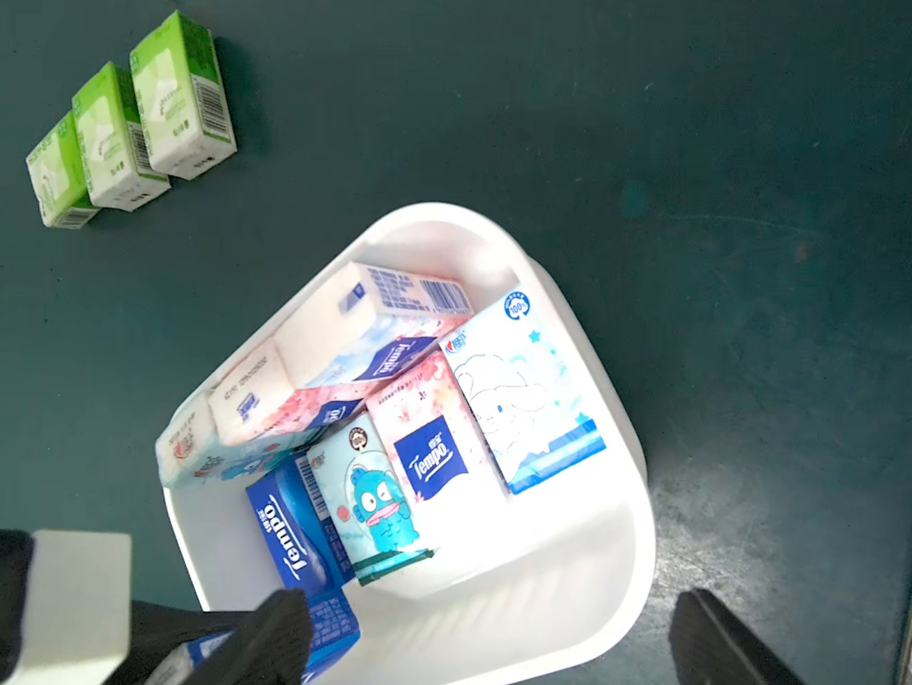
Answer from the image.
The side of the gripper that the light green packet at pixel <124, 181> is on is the left.
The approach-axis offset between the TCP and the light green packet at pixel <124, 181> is 26.9 cm.
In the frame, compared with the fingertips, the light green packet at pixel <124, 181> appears higher.
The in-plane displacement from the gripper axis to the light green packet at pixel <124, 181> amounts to 24.1 cm to the left and 4.7 cm up.
